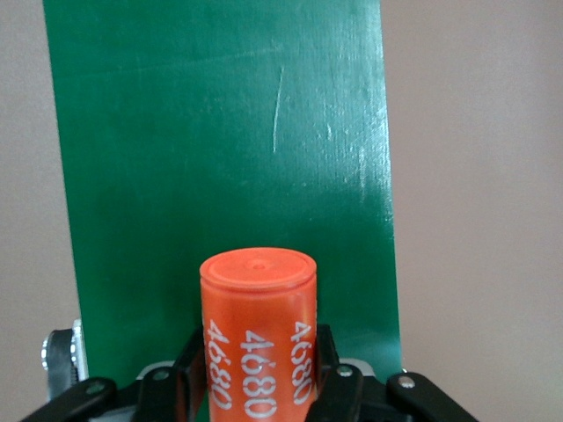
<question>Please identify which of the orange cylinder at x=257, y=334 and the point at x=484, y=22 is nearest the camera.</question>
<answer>the orange cylinder at x=257, y=334</answer>
